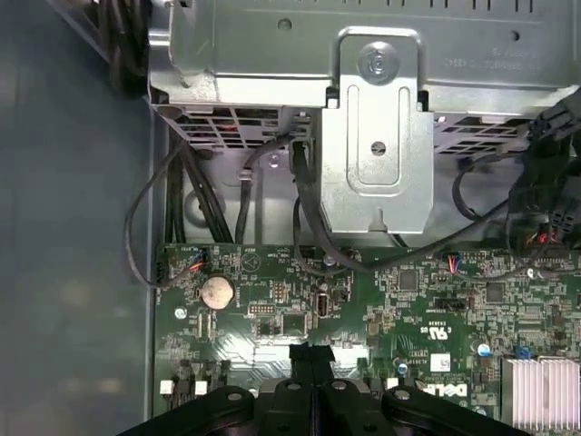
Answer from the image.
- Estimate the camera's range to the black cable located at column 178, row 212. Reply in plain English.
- The black cable located at column 178, row 212 is at a depth of 24.7 cm.
